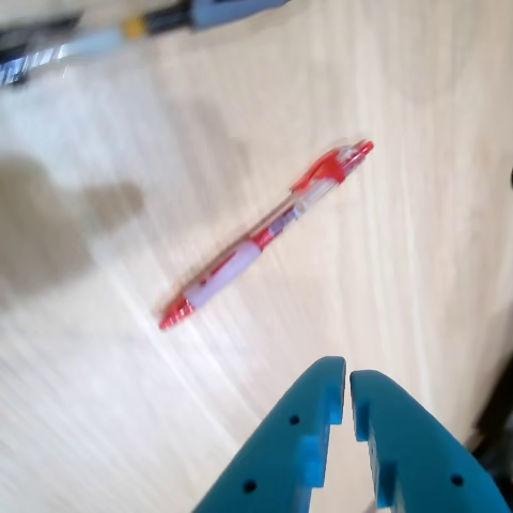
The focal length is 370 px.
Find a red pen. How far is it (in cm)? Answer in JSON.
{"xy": [264, 230], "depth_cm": 19.2}
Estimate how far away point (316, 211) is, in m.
0.215
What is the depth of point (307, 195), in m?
0.202
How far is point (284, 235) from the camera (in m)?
0.206
